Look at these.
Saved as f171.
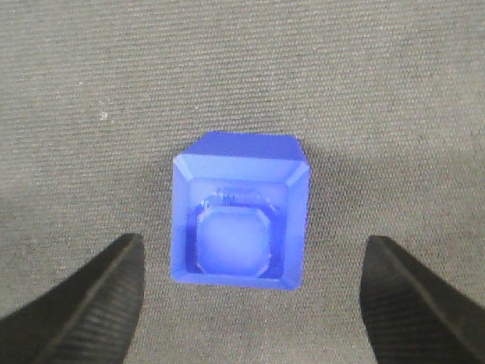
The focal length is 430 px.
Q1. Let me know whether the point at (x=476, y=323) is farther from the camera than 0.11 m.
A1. nope

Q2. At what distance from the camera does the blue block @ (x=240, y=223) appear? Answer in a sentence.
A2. It's roughly 0.139 m from the lens.

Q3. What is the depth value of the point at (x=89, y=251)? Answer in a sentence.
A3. It's about 0.239 m away.

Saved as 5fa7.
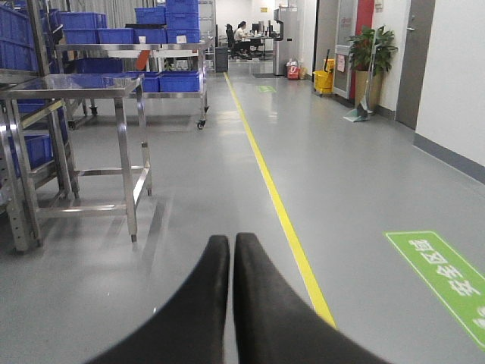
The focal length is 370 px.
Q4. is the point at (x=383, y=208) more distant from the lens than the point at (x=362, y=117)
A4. nope

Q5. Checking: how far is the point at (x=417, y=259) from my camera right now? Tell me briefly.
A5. Estimated at 1.747 m.

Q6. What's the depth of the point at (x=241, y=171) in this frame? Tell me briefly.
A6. Roughly 2.813 m from the viewpoint.

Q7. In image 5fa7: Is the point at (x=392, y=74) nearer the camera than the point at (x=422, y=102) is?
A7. nope

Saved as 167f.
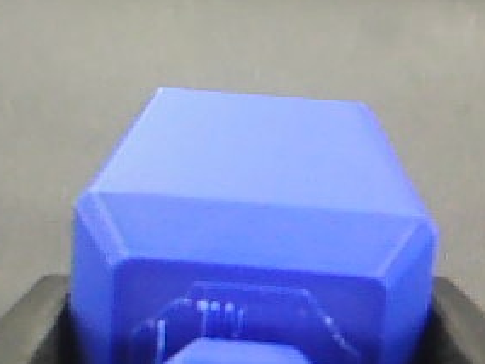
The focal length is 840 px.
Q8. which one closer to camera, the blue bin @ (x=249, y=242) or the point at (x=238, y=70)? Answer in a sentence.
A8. I'd say the blue bin @ (x=249, y=242).

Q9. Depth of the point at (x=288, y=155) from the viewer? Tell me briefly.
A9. 0.133 m, roughly.

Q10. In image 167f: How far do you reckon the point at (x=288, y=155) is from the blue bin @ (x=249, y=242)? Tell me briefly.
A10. Approximately 0.034 m.

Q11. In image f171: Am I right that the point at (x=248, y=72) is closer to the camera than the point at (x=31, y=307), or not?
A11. nope

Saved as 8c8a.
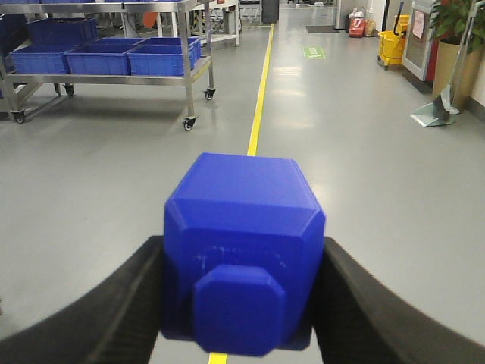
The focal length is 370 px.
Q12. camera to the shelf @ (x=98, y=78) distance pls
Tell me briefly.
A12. About 2.721 m.

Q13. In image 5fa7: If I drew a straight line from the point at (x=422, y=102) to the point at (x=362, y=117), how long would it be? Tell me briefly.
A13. Approximately 1.087 m.

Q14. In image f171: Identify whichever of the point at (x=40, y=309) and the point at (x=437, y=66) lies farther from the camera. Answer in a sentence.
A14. The point at (x=437, y=66), it's more distant.

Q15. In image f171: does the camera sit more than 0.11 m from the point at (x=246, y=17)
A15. yep

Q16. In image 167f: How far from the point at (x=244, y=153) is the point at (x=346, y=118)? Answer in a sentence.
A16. They're about 0.038 m apart.

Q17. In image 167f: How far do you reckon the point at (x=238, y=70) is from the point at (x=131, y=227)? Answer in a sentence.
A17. My estimate is 0.483 m.

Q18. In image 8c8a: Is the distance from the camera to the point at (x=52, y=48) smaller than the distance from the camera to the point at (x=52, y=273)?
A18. nope

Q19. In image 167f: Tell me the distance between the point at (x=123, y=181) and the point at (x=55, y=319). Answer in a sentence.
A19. That's roughly 0.021 m.

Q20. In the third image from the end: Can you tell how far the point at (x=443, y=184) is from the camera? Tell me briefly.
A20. 2.572 m.

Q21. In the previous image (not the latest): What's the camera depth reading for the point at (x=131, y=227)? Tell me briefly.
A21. Looks like 0.104 m.

